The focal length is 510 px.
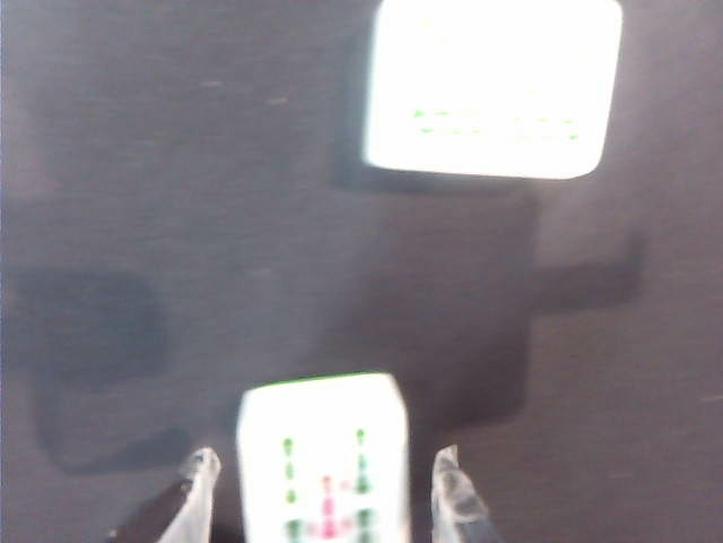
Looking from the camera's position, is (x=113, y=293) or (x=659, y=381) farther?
(x=659, y=381)

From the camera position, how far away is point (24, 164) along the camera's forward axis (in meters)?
0.11

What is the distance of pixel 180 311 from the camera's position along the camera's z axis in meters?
0.12

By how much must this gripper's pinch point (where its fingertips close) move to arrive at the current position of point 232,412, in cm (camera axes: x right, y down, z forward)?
(-2.5, -0.3, 3.3)

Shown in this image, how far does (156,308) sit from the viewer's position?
11.9cm

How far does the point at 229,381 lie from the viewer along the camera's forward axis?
12.6cm

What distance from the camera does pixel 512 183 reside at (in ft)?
0.41

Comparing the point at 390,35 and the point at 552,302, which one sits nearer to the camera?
the point at 390,35

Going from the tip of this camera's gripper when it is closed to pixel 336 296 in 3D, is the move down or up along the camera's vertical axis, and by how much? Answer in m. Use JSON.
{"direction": "up", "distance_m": 0.032}

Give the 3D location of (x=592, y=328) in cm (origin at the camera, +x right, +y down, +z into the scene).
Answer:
(5.9, 1.5, 13.8)

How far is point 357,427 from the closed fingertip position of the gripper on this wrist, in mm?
19

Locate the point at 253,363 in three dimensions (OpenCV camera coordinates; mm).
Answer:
(-29, 22, 126)

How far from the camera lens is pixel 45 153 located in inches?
4.29

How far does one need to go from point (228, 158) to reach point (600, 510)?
0.14 meters

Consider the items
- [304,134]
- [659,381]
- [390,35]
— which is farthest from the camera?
[659,381]

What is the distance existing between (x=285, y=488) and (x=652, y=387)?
10.5 cm

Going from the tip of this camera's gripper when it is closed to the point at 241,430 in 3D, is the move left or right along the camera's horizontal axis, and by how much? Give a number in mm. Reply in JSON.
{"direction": "left", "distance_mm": 22}

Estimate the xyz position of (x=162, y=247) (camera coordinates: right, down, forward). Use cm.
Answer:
(-4.7, -0.6, 11.7)

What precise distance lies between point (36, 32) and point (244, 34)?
41 millimetres

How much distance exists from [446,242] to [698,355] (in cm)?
8.2

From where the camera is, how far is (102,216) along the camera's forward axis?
0.372 ft

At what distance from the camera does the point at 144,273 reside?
11.7 cm

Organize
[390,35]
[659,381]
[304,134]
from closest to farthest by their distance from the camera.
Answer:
[390,35] → [304,134] → [659,381]

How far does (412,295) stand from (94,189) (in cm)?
7.6

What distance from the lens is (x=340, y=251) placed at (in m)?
0.12

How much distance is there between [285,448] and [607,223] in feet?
0.32
